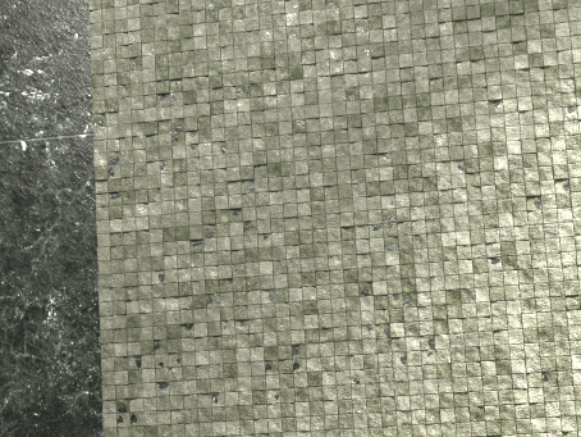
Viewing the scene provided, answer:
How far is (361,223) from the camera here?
1604 millimetres

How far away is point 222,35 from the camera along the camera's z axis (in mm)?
1686

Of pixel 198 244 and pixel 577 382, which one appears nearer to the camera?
pixel 577 382

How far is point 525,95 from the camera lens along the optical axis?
5.19ft

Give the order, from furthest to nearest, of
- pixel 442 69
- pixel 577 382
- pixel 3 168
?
pixel 3 168, pixel 442 69, pixel 577 382

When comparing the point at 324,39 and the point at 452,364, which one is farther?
the point at 324,39

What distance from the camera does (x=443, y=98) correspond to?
161 cm

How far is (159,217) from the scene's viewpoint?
1667mm

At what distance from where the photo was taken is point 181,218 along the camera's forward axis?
1657 millimetres

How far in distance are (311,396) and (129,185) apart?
1.37ft

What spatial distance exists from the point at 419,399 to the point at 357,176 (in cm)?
33

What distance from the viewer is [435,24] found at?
1.62m

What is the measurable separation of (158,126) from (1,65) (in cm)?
27

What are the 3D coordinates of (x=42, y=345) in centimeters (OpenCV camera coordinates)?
(-37, 19, 168)

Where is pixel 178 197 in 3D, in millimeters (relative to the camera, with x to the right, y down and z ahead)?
(-165, -30, 1666)

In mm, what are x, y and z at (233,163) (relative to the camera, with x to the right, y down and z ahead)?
(-83, -81, 1653)

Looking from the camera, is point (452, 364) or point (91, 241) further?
point (91, 241)

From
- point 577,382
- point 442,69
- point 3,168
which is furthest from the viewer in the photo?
point 3,168

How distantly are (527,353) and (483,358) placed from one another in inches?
2.4

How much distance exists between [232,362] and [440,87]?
50cm

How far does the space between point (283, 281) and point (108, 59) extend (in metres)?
0.44

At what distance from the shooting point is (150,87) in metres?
1.70

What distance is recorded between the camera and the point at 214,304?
1632 mm
